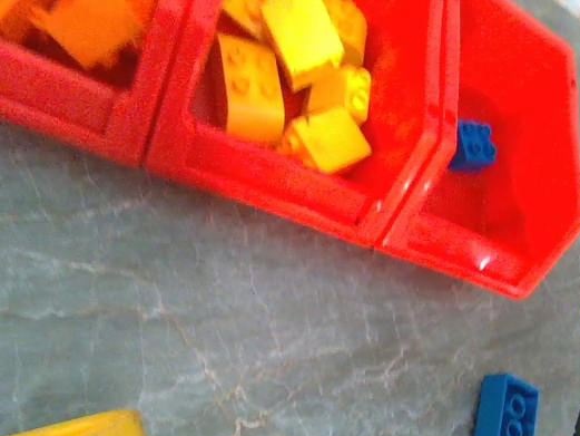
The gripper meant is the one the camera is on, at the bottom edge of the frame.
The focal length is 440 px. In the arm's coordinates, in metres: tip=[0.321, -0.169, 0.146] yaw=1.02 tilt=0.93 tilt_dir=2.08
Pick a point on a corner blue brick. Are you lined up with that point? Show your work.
Corner blue brick: pixel (505, 423)
Where the gripper would land if it went straight down: (201, 422)
Offset right in the image ≈ 0.178 m
Offset up in the image ≈ -0.002 m
Image right, in the arm's axes = (cos(yaw), sin(yaw)) = (cos(1.02), sin(1.02)) = (0.523, 0.852)
Image up, in the arm's axes = (-sin(yaw), cos(yaw)) = (-0.852, 0.523)
Move = offset right × image right + offset up × image up = 0.178 × (0.523, 0.852) + (-0.002) × (-0.852, 0.523) = (0.095, 0.151) m
Target = tip + move = (0.321, -0.169) + (0.095, 0.151) = (0.416, -0.018) m
Length of the move = √(0.095² + 0.151²) = 0.178 m
Lined up (within 0.02 m)? 0.178 ≥ 0.02, so no
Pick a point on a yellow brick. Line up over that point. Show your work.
Yellow brick: pixel (303, 32)
Where the gripper would land if it went straight down: (201, 422)
Offset right in the image ≈ 0.020 m
Offset up in the image ≈ 0.193 m
Image right, in the arm's axes = (cos(yaw), sin(yaw)) = (cos(1.02), sin(1.02)) = (0.523, 0.852)
Image up, in the arm's axes = (-sin(yaw), cos(yaw)) = (-0.852, 0.523)
Move = offset right × image right + offset up × image up = 0.020 × (0.523, 0.852) + 0.193 × (-0.852, 0.523) = (-0.154, 0.118) m
Target = tip + move = (0.321, -0.169) + (-0.154, 0.118) = (0.167, -0.051) m
Length of the move = √((-0.154)² + 0.118²) = 0.194 m
Lined up before moving (within 0.02 m)? 0.194 ≥ 0.02, so no
